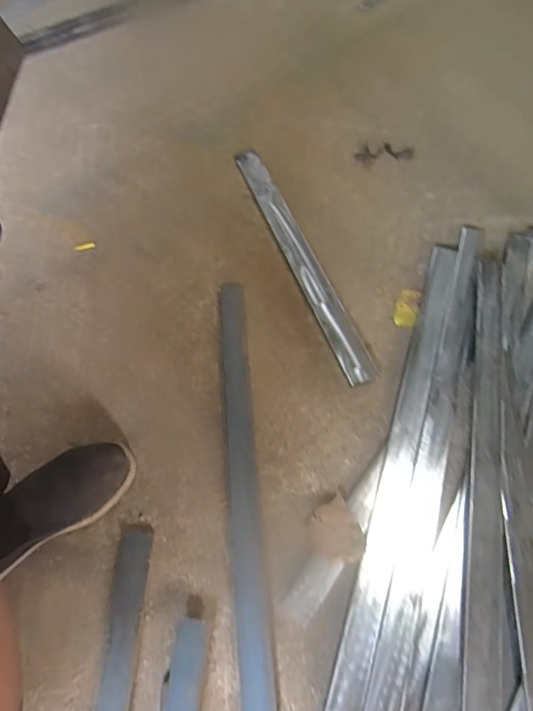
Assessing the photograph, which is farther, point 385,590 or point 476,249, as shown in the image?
point 476,249

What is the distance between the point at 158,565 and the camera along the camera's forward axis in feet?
1.94

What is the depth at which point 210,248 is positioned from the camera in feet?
2.82

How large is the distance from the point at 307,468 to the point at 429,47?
1.17 m

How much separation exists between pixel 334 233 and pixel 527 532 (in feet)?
1.93

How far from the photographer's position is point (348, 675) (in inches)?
20.21

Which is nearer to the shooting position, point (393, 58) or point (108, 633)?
point (108, 633)

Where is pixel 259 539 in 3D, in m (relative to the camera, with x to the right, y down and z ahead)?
(-0.009, 0.245, 0.598)

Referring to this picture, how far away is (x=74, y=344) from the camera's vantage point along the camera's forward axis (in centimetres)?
76.3

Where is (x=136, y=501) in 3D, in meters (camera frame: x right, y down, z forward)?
(-0.181, 0.204, 0.628)

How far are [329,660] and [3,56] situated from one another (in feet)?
2.04

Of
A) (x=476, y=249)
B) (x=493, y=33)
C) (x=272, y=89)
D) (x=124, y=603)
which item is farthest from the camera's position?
(x=493, y=33)

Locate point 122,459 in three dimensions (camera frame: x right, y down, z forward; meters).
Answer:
(-0.197, 0.143, 0.617)

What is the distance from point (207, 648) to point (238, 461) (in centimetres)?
22.9

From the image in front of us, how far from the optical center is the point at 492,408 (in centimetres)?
63.6

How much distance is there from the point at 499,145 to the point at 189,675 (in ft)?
3.65

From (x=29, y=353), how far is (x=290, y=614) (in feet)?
1.91

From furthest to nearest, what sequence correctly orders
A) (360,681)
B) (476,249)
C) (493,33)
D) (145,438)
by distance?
1. (493,33)
2. (476,249)
3. (145,438)
4. (360,681)

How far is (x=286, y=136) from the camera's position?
1.02 m

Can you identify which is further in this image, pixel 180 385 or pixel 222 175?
pixel 222 175

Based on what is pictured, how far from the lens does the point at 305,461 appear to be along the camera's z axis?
64.8 cm

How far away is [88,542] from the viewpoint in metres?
0.61

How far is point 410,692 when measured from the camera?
49.9 centimetres
